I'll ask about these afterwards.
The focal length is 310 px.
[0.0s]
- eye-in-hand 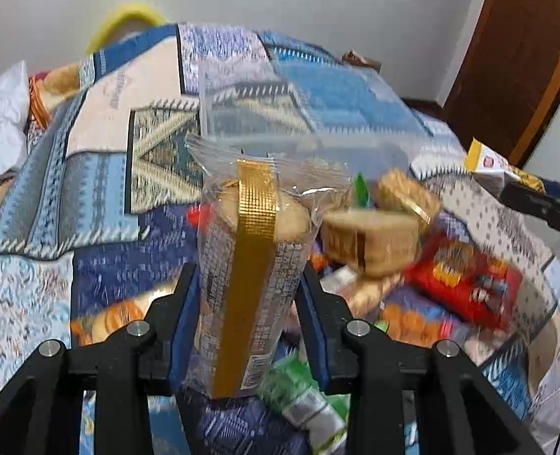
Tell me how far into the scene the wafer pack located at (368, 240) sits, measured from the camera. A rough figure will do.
Around 21 cm
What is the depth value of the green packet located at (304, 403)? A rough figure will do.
Around 17 cm
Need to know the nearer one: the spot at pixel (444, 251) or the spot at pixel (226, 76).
The spot at pixel (444, 251)
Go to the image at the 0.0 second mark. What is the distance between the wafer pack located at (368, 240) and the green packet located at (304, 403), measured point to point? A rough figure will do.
Around 12 cm
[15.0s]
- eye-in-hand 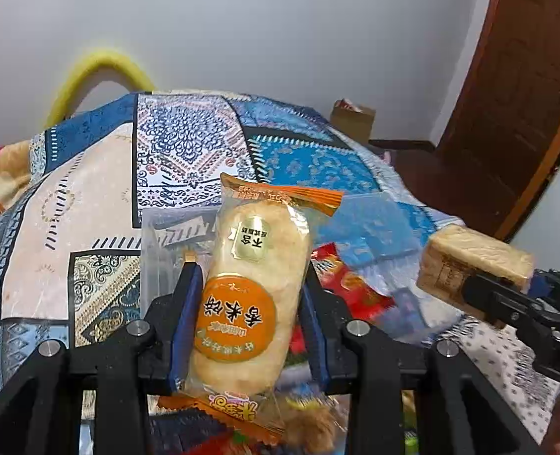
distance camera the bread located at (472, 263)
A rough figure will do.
Around 15 cm
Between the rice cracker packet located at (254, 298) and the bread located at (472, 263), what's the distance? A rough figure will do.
Around 13 cm
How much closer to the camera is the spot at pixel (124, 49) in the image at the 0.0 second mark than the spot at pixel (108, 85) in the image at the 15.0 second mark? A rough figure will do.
47 cm
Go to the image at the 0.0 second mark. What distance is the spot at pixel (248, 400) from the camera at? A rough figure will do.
Around 18 cm
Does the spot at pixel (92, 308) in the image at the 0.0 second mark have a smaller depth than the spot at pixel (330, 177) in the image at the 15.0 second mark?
Yes
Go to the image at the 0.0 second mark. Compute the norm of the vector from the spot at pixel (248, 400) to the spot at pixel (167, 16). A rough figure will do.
Around 142 cm
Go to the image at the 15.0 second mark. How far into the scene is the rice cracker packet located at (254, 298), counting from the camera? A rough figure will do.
Around 10 cm
